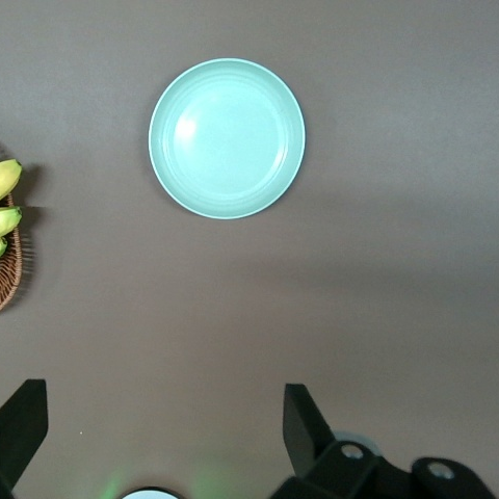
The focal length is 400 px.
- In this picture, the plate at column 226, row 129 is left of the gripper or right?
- Right.
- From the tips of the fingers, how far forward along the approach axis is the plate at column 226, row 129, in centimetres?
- 38.0cm.
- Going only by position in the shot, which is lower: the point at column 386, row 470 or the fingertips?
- The point at column 386, row 470.
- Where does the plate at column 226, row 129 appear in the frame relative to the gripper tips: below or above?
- Above.
